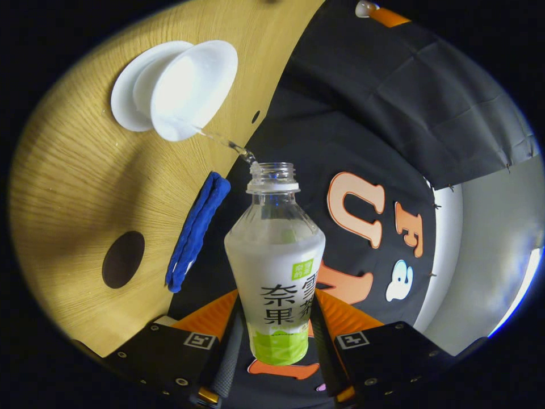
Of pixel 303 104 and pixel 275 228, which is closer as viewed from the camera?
pixel 275 228

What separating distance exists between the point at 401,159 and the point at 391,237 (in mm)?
535

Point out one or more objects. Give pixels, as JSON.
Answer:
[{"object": "blue cloth", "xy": [196, 229]}, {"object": "water bottle", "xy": [275, 258]}, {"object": "dark coaster", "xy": [122, 258]}]

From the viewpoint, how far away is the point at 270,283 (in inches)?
3.23

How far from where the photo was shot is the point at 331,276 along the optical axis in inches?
20.28

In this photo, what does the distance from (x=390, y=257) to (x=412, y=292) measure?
367 mm

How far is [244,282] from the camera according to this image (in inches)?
3.49

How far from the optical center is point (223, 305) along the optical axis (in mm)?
100

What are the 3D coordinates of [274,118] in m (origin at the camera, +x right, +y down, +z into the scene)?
(0.007, -0.375, 0.624)

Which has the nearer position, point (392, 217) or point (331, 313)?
point (331, 313)

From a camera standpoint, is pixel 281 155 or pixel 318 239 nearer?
pixel 318 239

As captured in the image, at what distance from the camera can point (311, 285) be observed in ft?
0.305

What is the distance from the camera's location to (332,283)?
0.508 metres

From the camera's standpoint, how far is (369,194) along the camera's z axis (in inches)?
26.04

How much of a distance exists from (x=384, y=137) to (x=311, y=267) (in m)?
0.963

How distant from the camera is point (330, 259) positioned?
53.4cm

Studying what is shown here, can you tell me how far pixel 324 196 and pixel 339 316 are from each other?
1.786 ft

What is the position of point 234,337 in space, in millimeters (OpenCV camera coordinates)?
(-22, 85, 75)
